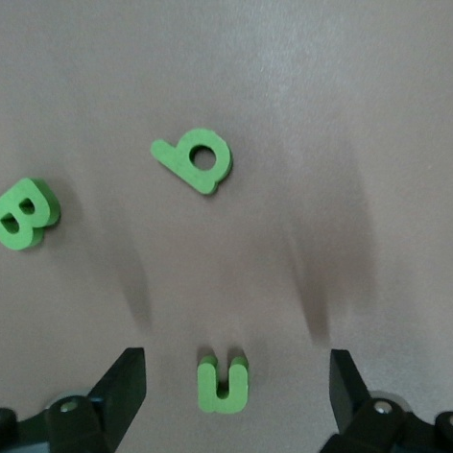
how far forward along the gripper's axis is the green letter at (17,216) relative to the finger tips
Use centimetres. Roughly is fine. 1 cm
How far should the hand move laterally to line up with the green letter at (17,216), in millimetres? 100 mm to the left
